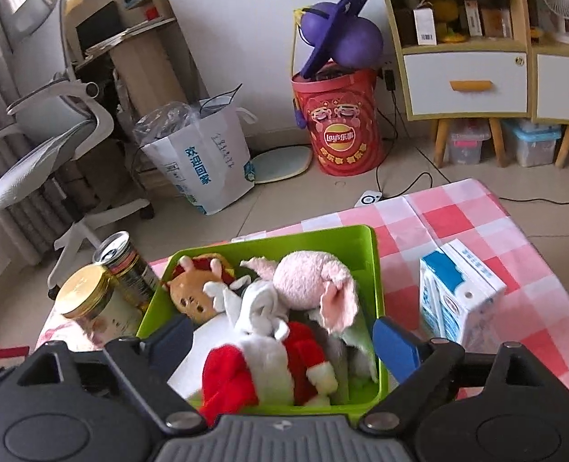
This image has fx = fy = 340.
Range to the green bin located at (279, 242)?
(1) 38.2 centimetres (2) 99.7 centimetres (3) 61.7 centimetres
(1)

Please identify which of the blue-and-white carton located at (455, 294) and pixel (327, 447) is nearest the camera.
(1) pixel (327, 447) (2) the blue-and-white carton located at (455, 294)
(1)

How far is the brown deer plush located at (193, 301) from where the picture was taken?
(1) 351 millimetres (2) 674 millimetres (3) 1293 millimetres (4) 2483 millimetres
(1)

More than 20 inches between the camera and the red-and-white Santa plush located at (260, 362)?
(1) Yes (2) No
(2)

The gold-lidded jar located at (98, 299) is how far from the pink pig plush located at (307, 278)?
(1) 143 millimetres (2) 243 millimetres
(2)

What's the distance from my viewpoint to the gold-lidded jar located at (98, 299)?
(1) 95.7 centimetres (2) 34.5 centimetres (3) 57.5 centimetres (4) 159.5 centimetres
(2)

